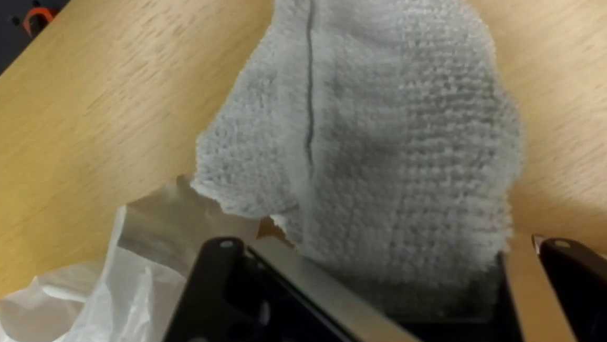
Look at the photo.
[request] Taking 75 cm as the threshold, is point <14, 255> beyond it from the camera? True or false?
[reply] false
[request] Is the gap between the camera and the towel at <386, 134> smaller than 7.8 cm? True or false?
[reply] false
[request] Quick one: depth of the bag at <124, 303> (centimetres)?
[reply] From where the picture was taken, the bag at <124, 303> is about 16.5 cm away.
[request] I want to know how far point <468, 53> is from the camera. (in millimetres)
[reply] The depth of point <468, 53> is 108 mm.
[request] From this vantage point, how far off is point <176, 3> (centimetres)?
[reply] Point <176, 3> lies at roughly 21.7 cm from the camera.
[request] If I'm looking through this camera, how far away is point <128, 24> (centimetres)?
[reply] Seen from the camera, point <128, 24> lies at a depth of 22.6 cm.
